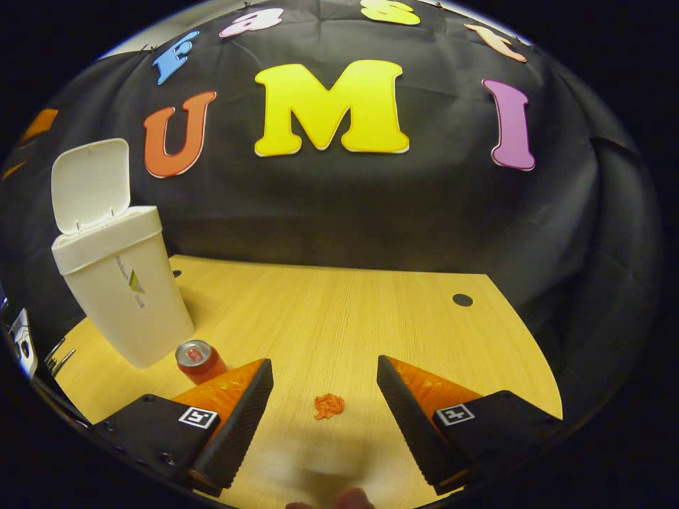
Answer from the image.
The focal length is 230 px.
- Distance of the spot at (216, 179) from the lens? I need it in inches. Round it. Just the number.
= 20
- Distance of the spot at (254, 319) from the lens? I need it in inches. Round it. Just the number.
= 17
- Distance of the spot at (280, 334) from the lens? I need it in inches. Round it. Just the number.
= 16
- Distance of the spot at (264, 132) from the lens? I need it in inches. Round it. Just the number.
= 18
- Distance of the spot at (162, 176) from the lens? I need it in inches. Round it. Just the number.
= 19
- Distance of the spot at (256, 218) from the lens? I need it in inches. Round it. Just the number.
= 22
